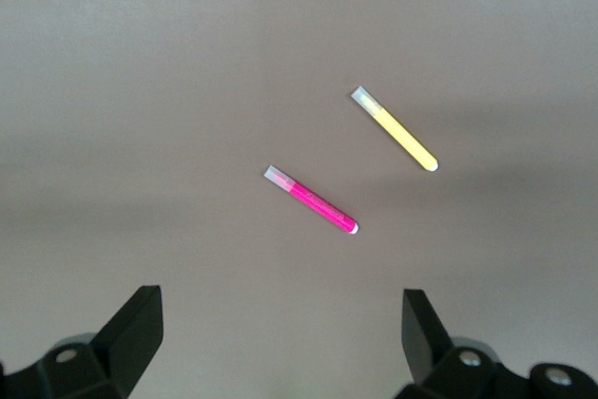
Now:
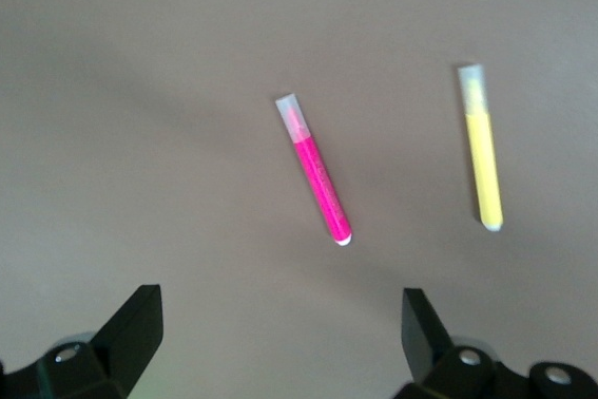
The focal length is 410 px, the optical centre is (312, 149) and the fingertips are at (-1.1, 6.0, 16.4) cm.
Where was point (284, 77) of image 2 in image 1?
[259, 158]
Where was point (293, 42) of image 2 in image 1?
[252, 138]
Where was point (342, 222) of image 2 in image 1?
[345, 219]
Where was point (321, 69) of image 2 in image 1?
[276, 142]
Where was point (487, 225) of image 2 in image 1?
[431, 168]
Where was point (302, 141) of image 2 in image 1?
[292, 188]
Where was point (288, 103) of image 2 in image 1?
[271, 172]
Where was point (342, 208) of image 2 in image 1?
[340, 211]
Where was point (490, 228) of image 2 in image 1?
[433, 169]
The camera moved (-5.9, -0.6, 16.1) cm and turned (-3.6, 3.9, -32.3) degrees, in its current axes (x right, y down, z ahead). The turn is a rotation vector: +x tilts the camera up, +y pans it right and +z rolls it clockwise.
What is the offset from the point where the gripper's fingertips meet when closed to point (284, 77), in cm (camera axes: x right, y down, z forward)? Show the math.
Match in image 1: (259, 158)
Lens distortion: small
Corrected for the turn = (259, 158) rotated by (3.6, -3.9, 32.3) degrees = (242, 96)
Disparity in x = 242 - 284 = -42 px
Pixels from centre = 242 - 312 = -70 px
Depth = (focal length * move right - pixels from centre * move ahead) / disparity = (410 * (-5.9) - (-70) * 16.1) / (-42) = (-2419 - (-1127)) / (-42) = -1292 / (-42) = 30.8 cm
Right of the camera = (x - centre x) * depth / focal length = (284 - 312) * 30.8 / 410 = -2.1 cm
Down from the camera = (y - centre y) * depth / focal length = (77 - 149) * 30.8 / 410 = -5.4 cm
From the fingertips = (right, down, depth) - fingertips = (-2.1, -5.4, 30.8) - (-1.1, 6.0, 16.4) = (-1.0, -11.4, 14.4) cm
Between the fingers? no
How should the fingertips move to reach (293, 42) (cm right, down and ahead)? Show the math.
Match in image 1: (252, 138)
Lens distortion: small
Corrected for the turn = (252, 138) rotated by (3.6, -3.9, 32.3) degrees = (247, 75)
Disparity in x = 247 - 293 = -46 px
Pixels from centre = 247 - 312 = -65 px
Depth = (focal length * move right - pixels from centre * move ahead) / disparity = (410 * (-5.9) - (-65) * 16.1) / (-46) = (-2419 - (-1046.5)) / (-46) = -1372.5 / (-46) = 29.8 cm
Right of the camera = (x - centre x) * depth / focal length = (293 - 312) * 29.8 / 410 = -1.4 cm
Down from the camera = (y - centre y) * depth / focal length = (42 - 149) * 29.8 / 410 = -7.8 cm
From the fingertips = (right, down, depth) - fingertips = (-1.4, -7.8, 29.8) - (-1.1, 6.0, 16.4) = (-0.3, -13.8, 13.4) cm
Between the fingers? no
